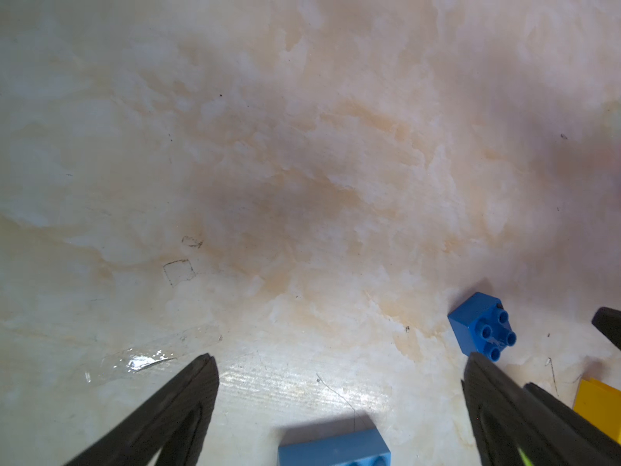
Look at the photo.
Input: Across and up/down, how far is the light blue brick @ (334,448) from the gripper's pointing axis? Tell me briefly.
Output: It's 0.1 centimeters to the left and 9.1 centimeters down.
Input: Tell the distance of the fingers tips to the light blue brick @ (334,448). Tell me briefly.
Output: 9.3 centimeters away.
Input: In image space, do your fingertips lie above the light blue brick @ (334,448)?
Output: Yes.
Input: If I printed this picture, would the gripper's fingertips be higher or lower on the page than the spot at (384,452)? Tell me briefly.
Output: The gripper's fingertips are higher in the picture.
